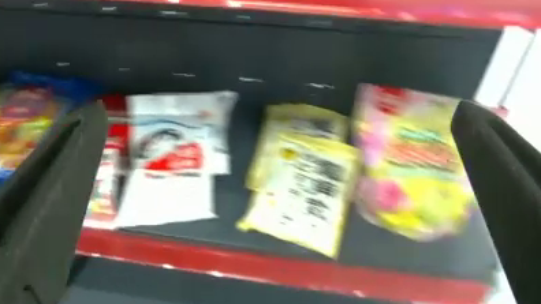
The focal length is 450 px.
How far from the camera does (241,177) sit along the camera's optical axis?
2.288 feet

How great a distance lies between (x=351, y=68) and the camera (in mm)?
747

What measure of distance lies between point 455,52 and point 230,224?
43.6 cm

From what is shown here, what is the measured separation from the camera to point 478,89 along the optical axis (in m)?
0.743

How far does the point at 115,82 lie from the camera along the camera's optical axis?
826 mm

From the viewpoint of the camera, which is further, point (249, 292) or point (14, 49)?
point (249, 292)

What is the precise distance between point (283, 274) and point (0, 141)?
0.495 meters

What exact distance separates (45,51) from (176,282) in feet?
1.846

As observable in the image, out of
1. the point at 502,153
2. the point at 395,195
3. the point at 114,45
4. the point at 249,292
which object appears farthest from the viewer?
the point at 249,292

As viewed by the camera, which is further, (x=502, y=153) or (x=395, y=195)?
(x=395, y=195)

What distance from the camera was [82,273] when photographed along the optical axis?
1.018 m

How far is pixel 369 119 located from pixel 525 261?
0.486 meters

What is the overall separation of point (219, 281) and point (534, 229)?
0.981m

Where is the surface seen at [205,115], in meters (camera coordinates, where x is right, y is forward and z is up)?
(-0.105, 0.727, 0.060)

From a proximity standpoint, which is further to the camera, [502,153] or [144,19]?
[144,19]

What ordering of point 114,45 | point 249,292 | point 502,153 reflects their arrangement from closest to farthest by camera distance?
point 502,153
point 114,45
point 249,292

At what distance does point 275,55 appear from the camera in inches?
29.16

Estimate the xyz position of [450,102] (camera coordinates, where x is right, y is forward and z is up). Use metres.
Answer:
(0.212, 0.546, 0.059)

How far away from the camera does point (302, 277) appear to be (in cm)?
62.8

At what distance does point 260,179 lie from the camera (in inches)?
26.83

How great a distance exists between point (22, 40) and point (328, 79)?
547mm

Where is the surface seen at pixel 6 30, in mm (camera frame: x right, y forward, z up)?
(-467, 765, 215)

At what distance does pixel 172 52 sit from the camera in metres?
0.758
